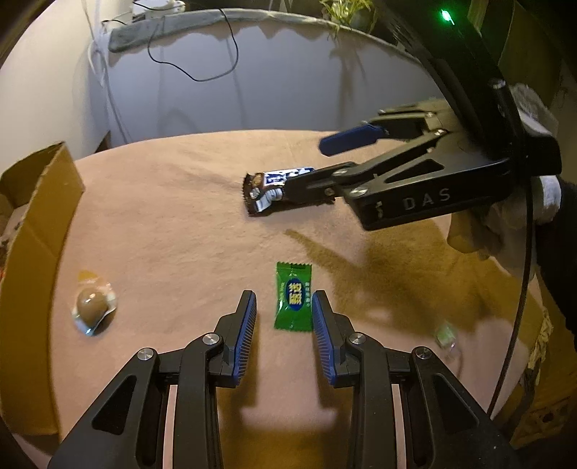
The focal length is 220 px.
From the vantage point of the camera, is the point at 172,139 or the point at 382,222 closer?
the point at 382,222

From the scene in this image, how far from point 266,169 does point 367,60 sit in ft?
2.143

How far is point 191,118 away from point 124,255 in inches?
23.21

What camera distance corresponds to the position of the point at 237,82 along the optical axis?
50.7cm

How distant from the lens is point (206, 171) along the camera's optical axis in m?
0.199

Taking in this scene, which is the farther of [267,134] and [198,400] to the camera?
[267,134]

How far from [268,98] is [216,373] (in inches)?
27.57

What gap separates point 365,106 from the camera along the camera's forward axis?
65.9cm

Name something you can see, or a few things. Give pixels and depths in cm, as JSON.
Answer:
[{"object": "flat green candy sachet", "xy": [293, 296], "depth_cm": 14.0}]

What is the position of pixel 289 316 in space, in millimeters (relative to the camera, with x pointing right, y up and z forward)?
(3, -47, 133)

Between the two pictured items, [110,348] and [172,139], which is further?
[172,139]

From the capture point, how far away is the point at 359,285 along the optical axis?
0.517 feet

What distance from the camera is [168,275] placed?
0.451 ft

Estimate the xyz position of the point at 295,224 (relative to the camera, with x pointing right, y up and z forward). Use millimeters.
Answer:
(9, 13, 180)

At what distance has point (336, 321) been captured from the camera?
0.091 metres

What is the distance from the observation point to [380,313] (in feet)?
0.479

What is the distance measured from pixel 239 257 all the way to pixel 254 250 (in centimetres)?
1.3

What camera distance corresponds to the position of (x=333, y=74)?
54.1cm
